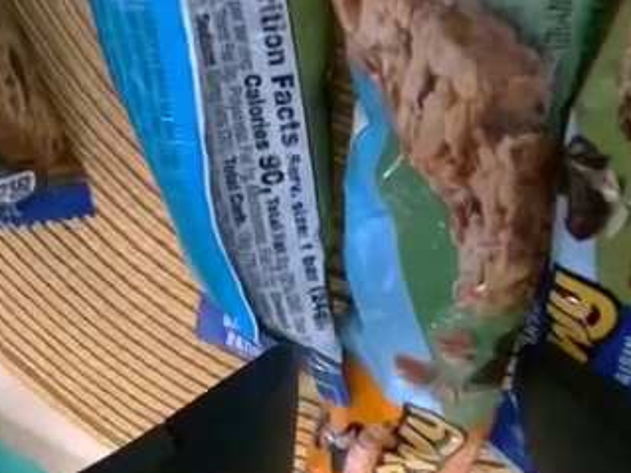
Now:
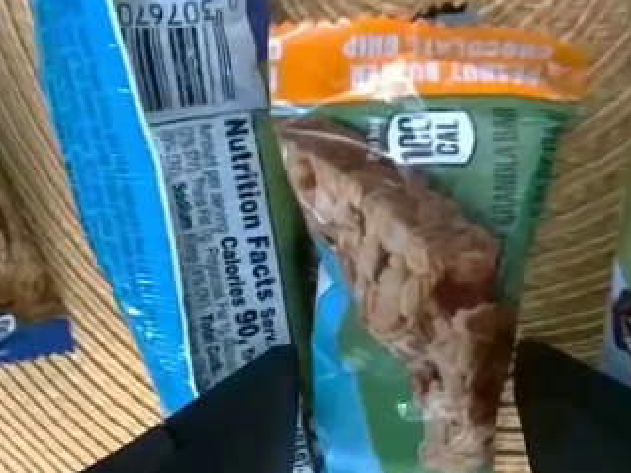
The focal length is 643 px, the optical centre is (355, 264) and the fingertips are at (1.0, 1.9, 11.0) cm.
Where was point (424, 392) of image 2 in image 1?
[463, 227]
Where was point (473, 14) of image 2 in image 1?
out of view
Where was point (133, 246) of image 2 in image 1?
[154, 79]
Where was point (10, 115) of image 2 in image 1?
out of view
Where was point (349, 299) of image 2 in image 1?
[388, 132]
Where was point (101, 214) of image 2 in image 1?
[122, 45]
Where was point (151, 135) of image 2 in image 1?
out of view
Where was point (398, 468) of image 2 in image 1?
[430, 308]
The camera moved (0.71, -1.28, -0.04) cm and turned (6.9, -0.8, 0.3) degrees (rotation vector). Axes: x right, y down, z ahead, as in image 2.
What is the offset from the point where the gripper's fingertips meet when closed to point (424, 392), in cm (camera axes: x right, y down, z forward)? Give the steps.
Same point in image 1: (463, 227)
Lens distortion: small
Without the rotation = (463, 227) rotated by (-6.9, 0.8, -0.3) degrees = (472, 304)
Shift in y = 304 - 392 = -88 px
Pixels from centre = 304 - 264 = 40 px
Depth = (focal length * move down - pixels from centre * move ahead) / shift = (643 * (-1.28) - 40 * (-0.04)) / (-88) = (-823.04 - (-1.6)) / (-88) = -821.44 / (-88) = 9.3 cm
Right of the camera = (x - centre x) * depth / focal length = (424 - 355) * 9.3 / 643 = 1.0 cm
Down from the camera = (y - centre y) * depth / focal length = (392 - 264) * 9.3 / 643 = 1.9 cm
From the fingertips = (right, down, depth) - fingertips = (1.0, 1.9, 9.3) - (1.0, 1.9, 11.0) = (0.0, 0.0, -1.7) cm
Between the fingers? yes
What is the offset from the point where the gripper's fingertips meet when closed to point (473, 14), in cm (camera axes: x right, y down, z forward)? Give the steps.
Same point in image 1: out of view, so can't triangulate
Estimated depth: about 9.6 cm
Right of the camera = (x - centre x) * depth / focal length = (473 - 355) * 9.6 / 643 = 1.8 cm
Down from the camera = (y - centre y) * depth / focal length = (14 - 264) * 9.6 / 643 = -3.7 cm
From the fingertips = (right, down, depth) - fingertips = (1.8, -3.7, 9.6) - (1.0, 1.9, 11.0) = (0.8, -5.6, -1.4) cm
Between the fingers? no
